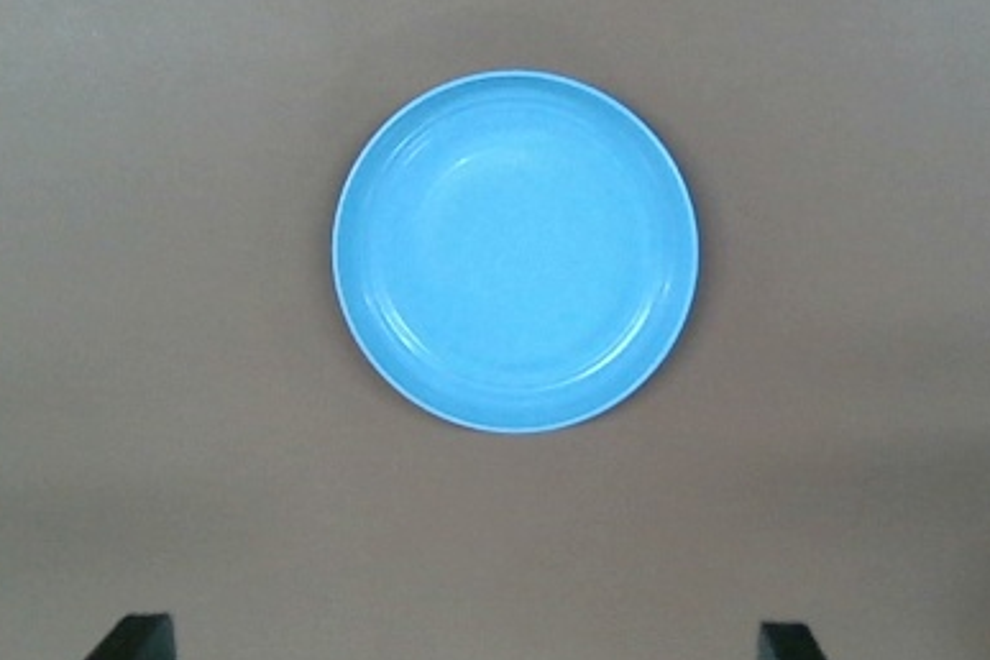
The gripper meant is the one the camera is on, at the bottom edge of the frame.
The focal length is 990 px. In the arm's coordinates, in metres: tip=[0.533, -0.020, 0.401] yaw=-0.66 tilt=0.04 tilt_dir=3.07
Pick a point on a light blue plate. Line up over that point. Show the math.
Light blue plate: at (515, 262)
Going straight down, the gripper lands at: (538, 293)
Offset right in the image ≈ -0.013 m
Offset up in the image ≈ 0.018 m
Image right, in the arm's axes = (cos(yaw), sin(yaw)) = (cos(-0.66), sin(-0.66)) = (0.790, -0.613)
Image up, in the arm's axes = (-sin(yaw), cos(yaw)) = (0.613, 0.790)
Move = offset right × image right + offset up × image up = -0.013 × (0.790, -0.613) + 0.018 × (0.613, 0.790) = (0.001, 0.022) m
Goal = tip + move = (0.533, -0.020) + (0.001, 0.022) = (0.534, 0.002) m
Distance to move = √(0.001² + 0.022²) = 0.022 m
Lined up before the move (within 0.02 m)? 0.022 ≥ 0.02, so no
